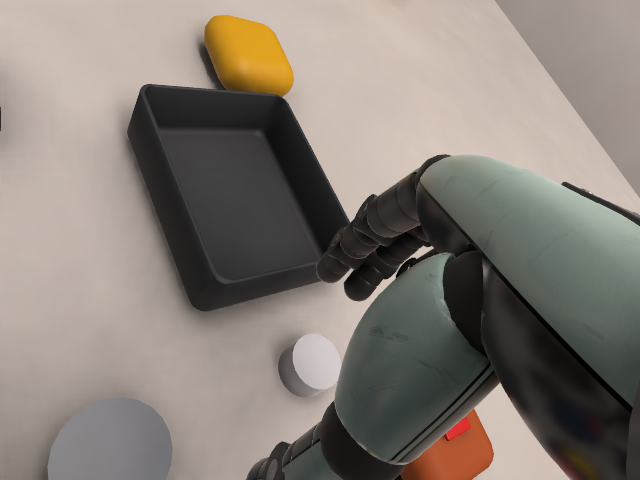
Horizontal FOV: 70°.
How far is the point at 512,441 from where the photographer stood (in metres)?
0.37

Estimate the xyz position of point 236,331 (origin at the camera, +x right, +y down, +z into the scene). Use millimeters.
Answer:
(-54, 59, 292)

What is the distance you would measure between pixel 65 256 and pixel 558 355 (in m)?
0.27

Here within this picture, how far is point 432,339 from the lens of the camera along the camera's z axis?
0.09m

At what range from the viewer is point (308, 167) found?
358mm

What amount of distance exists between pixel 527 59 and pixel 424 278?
105.0 centimetres

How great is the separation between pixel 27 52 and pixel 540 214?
1.185 ft

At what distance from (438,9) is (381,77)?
35.9 centimetres

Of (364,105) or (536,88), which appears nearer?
(364,105)

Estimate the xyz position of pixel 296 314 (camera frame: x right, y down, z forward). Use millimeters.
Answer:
(-17, 53, 324)

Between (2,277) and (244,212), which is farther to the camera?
(244,212)

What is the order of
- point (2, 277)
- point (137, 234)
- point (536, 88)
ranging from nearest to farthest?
point (2, 277), point (137, 234), point (536, 88)

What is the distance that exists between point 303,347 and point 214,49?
0.27 meters

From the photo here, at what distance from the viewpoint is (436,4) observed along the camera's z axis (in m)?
0.84

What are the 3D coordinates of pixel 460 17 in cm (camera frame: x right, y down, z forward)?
(27.0, -42.7, 87.3)

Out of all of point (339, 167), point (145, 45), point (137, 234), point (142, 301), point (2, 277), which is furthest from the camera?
point (339, 167)

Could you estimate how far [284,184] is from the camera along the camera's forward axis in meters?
0.38

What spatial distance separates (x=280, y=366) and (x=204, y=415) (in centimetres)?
5.7

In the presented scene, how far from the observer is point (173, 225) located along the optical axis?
28.3 cm

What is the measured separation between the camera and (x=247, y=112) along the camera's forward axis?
14.47 inches

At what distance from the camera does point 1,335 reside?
0.23 meters

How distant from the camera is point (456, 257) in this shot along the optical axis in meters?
0.10

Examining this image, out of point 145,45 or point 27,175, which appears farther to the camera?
point 145,45
